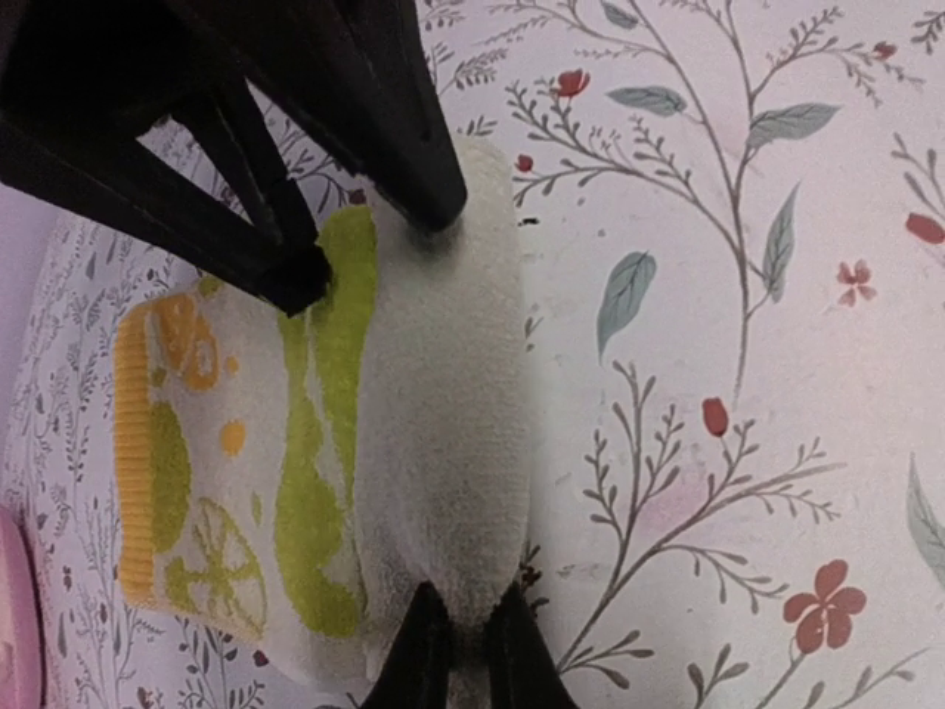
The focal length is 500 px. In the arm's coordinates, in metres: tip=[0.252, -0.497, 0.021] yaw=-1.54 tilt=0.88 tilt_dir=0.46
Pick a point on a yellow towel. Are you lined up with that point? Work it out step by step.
Yellow towel: at (238, 395)
Where the gripper would land if it went straight down: (500, 591)
Gap right in the picture ≈ -0.076 m
Gap up in the picture ≈ 0.051 m
Picture right, in the arm's axes = (cos(yaw), sin(yaw)) = (cos(-1.54), sin(-1.54)) = (0.031, -1.000)
Picture up, in the arm's axes = (-sin(yaw), cos(yaw)) = (1.000, 0.031)
Move = gap right × picture right + gap up × picture up = -0.076 × (0.031, -1.000) + 0.051 × (1.000, 0.031) = (0.049, 0.078) m
Goal = tip + move = (0.252, -0.497) + (0.049, 0.078) = (0.301, -0.419) m
Distance to move = √(0.049² + 0.078²) = 0.092 m
Lined up (within 0.02 m)? 0.092 ≥ 0.02, so no
